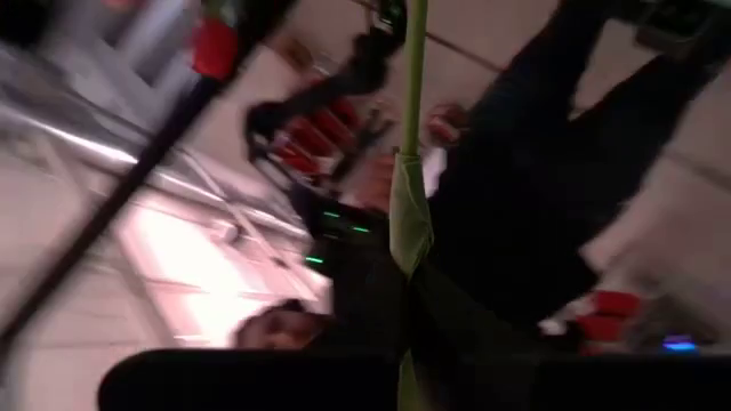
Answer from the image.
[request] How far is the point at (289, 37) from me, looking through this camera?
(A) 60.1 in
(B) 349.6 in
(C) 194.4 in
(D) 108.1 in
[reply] (C) 194.4 in
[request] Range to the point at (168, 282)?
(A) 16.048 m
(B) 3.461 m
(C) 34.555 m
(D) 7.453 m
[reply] (B) 3.461 m
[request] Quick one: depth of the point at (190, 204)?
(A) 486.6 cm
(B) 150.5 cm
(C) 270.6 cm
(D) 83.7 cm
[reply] (A) 486.6 cm
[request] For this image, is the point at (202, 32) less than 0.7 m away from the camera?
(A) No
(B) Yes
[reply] (B) Yes
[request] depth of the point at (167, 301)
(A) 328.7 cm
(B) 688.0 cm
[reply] (A) 328.7 cm
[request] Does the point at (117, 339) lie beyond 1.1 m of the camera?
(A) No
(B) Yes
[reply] (B) Yes
